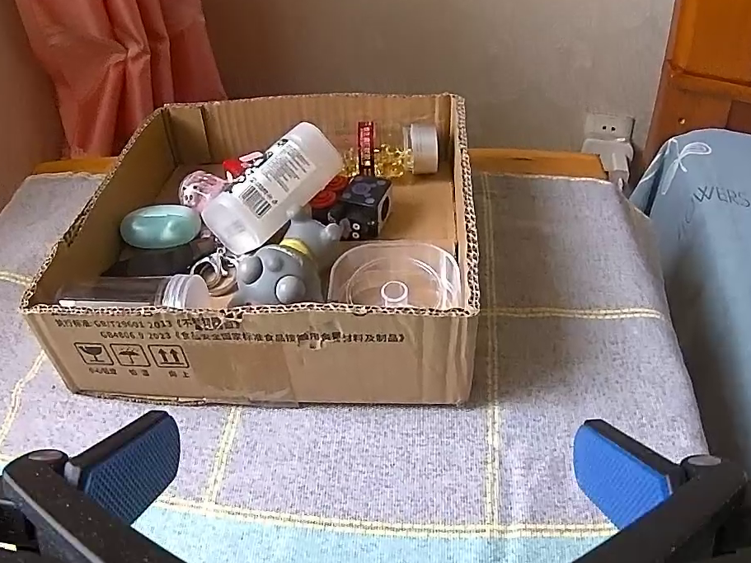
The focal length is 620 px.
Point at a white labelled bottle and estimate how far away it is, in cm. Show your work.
Location: (272, 182)
Edges: (217, 238), (329, 140)
Size in pixels = √((329 - 217)² + (238 - 140)²) = 149 px
True size ≈ 9.8 cm
Depth = focal length · true size / size in pixels = 620 · 9.8 / 149 = 40.8 cm
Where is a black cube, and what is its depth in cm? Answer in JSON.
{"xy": [363, 202], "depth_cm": 41.3}
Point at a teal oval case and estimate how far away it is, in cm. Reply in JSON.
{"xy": [158, 224], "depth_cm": 40.7}
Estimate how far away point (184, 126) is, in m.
0.489
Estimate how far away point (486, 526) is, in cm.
28.7
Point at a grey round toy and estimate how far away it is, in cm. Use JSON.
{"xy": [277, 275], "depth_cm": 34.8}
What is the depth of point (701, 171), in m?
0.681
